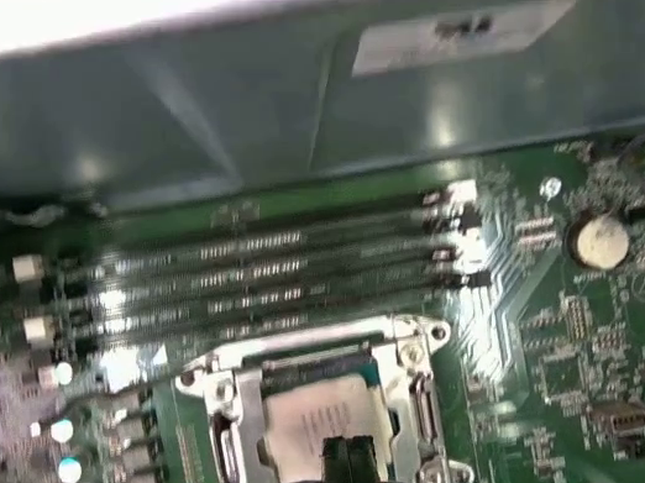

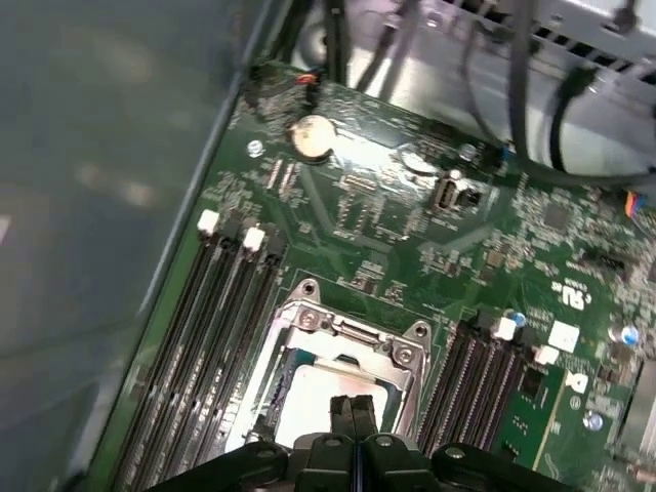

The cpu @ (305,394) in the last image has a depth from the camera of 180 millimetres.
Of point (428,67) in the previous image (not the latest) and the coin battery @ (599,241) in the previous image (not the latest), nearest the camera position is point (428,67) in the previous image (not the latest).
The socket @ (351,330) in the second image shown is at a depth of 185 millimetres.
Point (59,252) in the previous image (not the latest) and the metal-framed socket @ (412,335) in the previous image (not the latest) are 133 millimetres apart.
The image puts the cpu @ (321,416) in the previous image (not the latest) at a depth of 174 millimetres.
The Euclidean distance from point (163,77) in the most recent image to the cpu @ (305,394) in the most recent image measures 136 millimetres.
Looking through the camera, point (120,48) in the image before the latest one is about 63 millimetres away.
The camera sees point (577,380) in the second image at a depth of 195 millimetres.
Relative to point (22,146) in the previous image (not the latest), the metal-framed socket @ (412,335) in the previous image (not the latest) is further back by 84 millimetres.
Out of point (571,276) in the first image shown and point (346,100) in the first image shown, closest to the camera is point (346,100) in the first image shown.
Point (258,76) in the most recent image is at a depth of 193 millimetres.
